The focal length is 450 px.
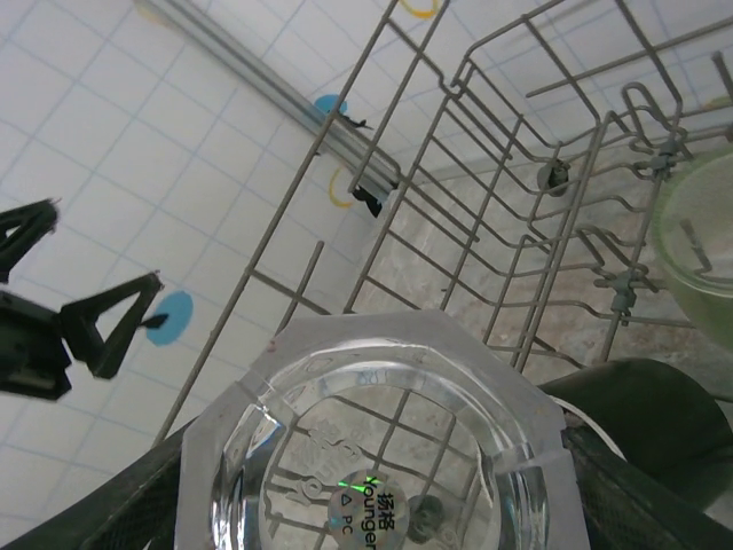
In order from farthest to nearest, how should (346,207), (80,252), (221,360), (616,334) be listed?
(346,207)
(221,360)
(80,252)
(616,334)

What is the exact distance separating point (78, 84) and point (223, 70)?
19.1 centimetres

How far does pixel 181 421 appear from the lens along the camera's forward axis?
658mm

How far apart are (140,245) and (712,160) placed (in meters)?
0.635

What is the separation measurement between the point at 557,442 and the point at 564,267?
35.2 cm

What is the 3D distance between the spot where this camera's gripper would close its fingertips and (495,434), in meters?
0.027

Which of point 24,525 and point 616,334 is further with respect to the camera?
point 24,525

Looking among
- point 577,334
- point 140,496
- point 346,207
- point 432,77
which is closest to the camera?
point 140,496

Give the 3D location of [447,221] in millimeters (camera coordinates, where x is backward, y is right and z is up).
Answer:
(-584, 99, 70)

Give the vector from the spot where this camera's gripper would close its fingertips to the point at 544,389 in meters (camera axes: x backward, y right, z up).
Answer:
(-0.112, 0.078, -0.018)

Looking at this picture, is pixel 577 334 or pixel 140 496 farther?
pixel 577 334

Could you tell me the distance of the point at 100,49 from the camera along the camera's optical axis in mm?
577

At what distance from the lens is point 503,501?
0.077 m

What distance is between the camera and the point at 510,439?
0.251ft

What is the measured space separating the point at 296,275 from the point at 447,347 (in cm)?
67.0

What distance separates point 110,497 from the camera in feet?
0.197

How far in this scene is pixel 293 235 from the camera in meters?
0.733

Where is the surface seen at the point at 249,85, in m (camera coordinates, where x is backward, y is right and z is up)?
(-0.674, -0.184, 0.288)

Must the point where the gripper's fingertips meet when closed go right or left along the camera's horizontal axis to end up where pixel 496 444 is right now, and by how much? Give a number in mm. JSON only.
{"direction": "right", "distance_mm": 20}

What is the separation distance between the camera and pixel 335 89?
642mm

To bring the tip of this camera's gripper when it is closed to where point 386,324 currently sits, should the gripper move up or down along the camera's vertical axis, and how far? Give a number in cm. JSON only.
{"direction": "up", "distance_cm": 2.5}

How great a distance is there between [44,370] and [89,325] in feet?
0.146

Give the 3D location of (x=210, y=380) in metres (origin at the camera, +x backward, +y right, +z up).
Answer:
(-0.675, -0.243, -0.159)

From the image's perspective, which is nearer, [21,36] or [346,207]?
[21,36]

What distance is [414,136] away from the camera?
660 mm

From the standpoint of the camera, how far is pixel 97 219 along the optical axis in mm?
589

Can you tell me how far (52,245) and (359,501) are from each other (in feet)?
2.085
